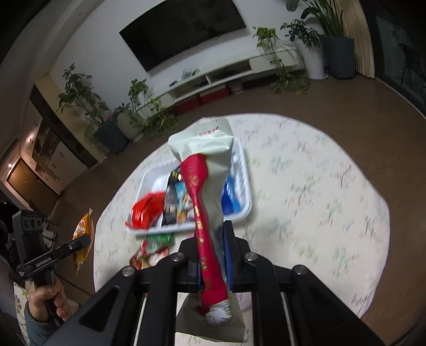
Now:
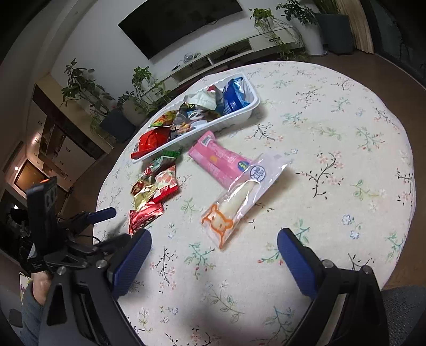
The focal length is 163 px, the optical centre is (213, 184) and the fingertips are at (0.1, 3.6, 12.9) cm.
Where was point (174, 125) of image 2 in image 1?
[167, 205]
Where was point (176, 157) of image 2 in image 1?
[169, 242]
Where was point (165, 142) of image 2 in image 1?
[157, 223]
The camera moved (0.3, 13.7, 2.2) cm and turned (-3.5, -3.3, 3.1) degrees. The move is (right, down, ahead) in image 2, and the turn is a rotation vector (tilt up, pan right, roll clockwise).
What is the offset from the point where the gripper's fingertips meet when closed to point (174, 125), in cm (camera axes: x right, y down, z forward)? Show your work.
In image 1: (167, 205)
Lens distortion: small
Corrected for the turn = (167, 205) rotated by (3.5, 3.3, -3.1) degrees = (178, 197)
Shift in y = 197 - 125 = 72 px
Pixels from centre = 197 - 184 = 13 px
Depth = (focal length * move down - pixels from centre * move ahead) / shift = (163 * 13.7 - 13 * 2.2) / 72 = (2233.1 - 28.6) / 72 = 2204.5 / 72 = 30.6 cm
Right of the camera: about -7.8 cm
Down from the camera: about -12.0 cm
Offset = (right, down, depth) - fingertips = (-7.8, -12.0, 30.6) - (0.1, 3.6, 12.9) = (-7.9, -15.6, 17.7) cm
Between the fingers? no
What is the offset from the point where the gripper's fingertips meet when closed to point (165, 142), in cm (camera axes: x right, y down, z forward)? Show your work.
In image 1: (157, 223)
Lens distortion: small
Corrected for the turn = (157, 223) rotated by (3.5, 3.3, -3.1) degrees = (170, 215)
Shift in y = 215 - 142 = 73 px
Pixels from centre = 215 - 184 = 31 px
Depth = (focal length * move down - pixels from centre * move ahead) / shift = (163 * 13.7 - 31 * 2.2) / 73 = (2233.1 - 68.2) / 73 = 2164.9 / 73 = 29.7 cm
Right of the camera: about -9.2 cm
Down from the camera: about -8.1 cm
Offset = (right, down, depth) - fingertips = (-9.2, -8.1, 29.7) - (0.1, 3.6, 12.9) = (-9.3, -11.7, 16.8) cm
Between the fingers? no
